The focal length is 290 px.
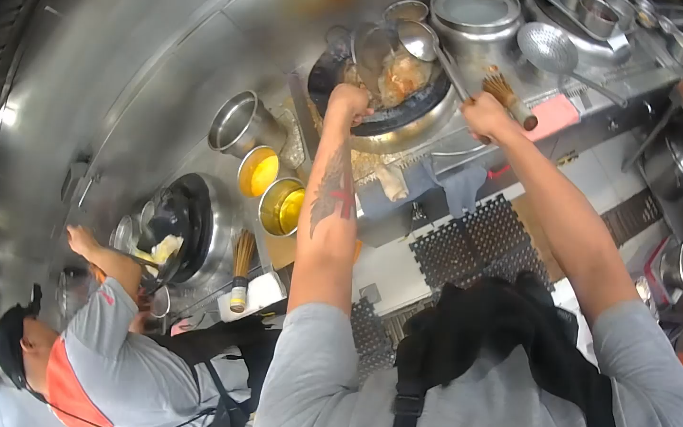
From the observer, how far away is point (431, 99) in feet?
2.596

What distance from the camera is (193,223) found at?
3.502ft

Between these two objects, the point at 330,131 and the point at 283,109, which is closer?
the point at 330,131

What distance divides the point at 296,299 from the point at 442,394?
20.0 centimetres

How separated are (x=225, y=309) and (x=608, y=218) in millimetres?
1880

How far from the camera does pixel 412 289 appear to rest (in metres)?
1.425

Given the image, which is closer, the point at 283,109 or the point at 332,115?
the point at 332,115

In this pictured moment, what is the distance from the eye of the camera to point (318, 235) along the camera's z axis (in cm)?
38.6

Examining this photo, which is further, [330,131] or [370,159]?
[370,159]

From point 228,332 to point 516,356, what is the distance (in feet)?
2.828

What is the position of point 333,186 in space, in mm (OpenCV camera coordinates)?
(-11, -38, 405)

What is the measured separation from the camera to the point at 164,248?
1032 mm

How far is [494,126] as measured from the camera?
0.390 m

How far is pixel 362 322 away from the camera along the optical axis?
1.496m

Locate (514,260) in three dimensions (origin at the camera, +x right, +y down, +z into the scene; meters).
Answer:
(0.855, 0.218, 1.245)

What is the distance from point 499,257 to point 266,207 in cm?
111.6

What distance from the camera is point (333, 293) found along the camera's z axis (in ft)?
1.115

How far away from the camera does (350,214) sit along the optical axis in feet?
1.345

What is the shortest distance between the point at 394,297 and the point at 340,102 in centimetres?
121.3

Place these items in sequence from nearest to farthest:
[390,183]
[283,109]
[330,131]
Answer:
[330,131] → [390,183] → [283,109]

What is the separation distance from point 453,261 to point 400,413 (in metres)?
1.302

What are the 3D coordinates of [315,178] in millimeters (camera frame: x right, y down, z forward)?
(-37, -50, 414)

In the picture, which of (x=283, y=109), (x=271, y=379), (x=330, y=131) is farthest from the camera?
(x=283, y=109)
